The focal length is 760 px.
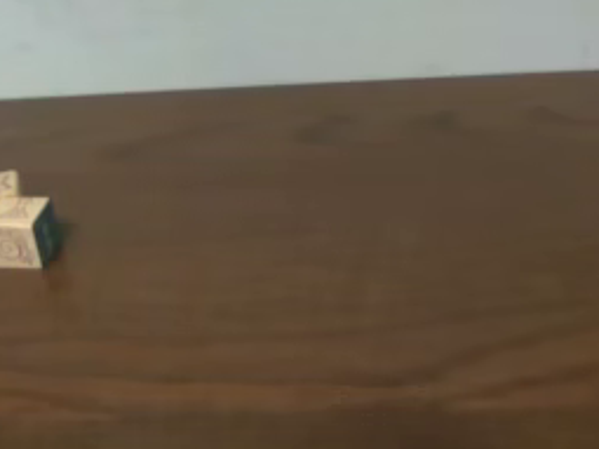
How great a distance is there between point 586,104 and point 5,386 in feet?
1.450

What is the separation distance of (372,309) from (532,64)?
0.322 metres

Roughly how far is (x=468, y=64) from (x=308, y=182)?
8.03 inches

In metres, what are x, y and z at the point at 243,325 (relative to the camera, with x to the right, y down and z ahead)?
(-0.028, 0.049, 0.374)

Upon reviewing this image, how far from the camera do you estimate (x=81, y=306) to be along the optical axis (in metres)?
0.389

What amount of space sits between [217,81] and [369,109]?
0.417ft

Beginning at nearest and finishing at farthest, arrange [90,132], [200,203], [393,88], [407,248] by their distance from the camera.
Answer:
[407,248] → [200,203] → [90,132] → [393,88]

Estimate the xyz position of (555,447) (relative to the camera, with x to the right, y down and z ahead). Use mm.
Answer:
(100, 87, 307)

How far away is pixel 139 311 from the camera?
0.385m

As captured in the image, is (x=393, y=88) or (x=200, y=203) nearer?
(x=200, y=203)

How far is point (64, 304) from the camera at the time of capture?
1.283ft

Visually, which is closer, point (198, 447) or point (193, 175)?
point (198, 447)

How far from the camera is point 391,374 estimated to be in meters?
0.342

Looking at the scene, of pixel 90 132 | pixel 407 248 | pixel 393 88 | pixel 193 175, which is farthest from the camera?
pixel 393 88

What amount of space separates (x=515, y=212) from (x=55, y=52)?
37.2 centimetres

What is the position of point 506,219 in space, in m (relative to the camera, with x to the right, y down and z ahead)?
(0.118, -0.003, 0.442)

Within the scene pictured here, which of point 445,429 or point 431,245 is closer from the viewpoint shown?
point 445,429

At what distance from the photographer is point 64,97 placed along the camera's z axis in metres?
0.614

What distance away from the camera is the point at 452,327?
0.368 metres

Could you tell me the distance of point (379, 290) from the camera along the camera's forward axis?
0.392 m

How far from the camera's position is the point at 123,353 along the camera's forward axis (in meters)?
0.359

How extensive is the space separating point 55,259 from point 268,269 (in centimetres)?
12.2

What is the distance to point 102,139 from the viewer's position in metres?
0.549
